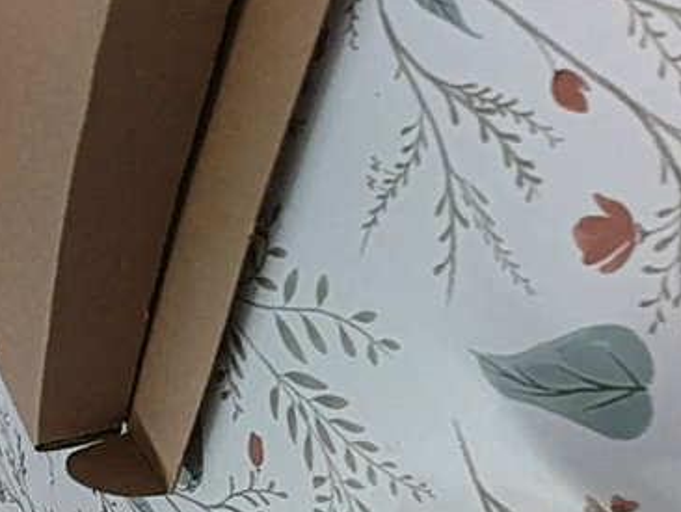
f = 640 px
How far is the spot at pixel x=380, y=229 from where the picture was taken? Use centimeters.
13 cm

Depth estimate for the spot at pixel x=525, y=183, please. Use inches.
4 in

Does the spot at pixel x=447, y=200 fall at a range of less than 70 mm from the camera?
nope

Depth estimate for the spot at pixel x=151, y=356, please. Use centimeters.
18 cm

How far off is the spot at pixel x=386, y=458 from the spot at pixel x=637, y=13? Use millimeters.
99 mm

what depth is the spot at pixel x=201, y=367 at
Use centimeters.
16 cm

